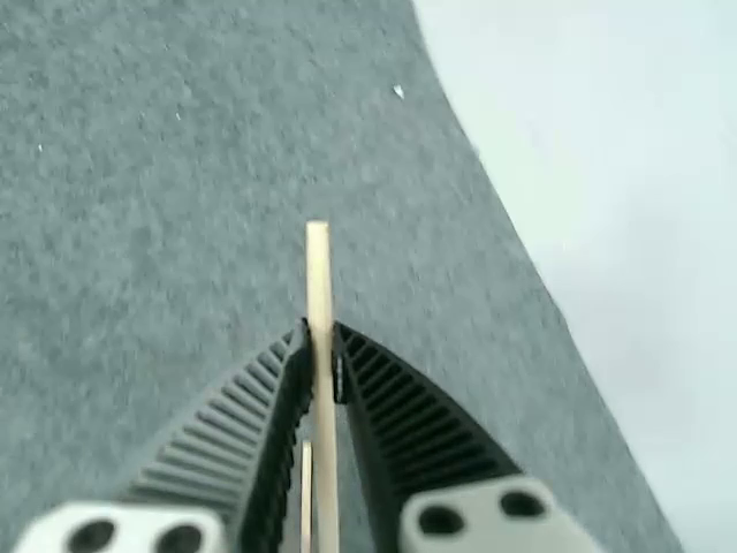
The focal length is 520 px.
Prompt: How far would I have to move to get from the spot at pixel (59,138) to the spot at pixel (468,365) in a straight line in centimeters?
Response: Roughly 28.4 cm

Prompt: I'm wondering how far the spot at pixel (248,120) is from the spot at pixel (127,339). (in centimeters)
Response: Roughly 14.3 cm

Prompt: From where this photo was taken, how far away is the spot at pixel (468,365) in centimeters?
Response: Roughly 36.6 cm

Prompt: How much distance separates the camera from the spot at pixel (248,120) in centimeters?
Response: Roughly 31.3 cm

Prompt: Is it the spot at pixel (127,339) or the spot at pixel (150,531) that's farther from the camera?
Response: The spot at pixel (127,339)

